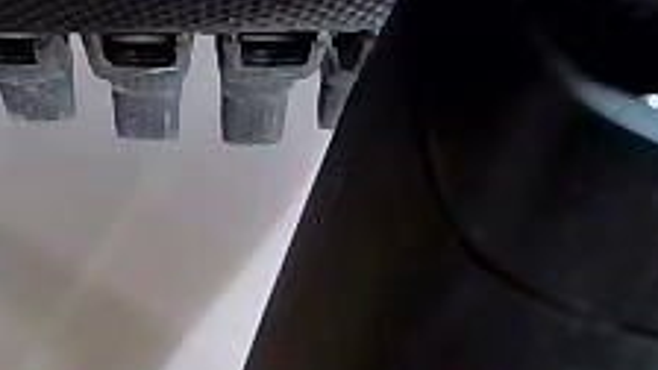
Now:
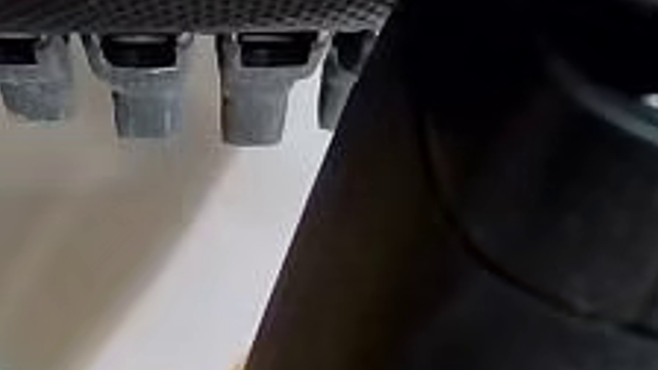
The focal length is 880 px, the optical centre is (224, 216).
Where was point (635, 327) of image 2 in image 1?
on the gripper
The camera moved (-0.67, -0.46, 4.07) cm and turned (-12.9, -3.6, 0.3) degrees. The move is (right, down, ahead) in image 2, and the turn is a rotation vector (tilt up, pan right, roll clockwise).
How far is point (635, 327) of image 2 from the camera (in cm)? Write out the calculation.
In image 1: it moves with the camera, so can't triangulate
Estimated depth ≈ 6.0 cm
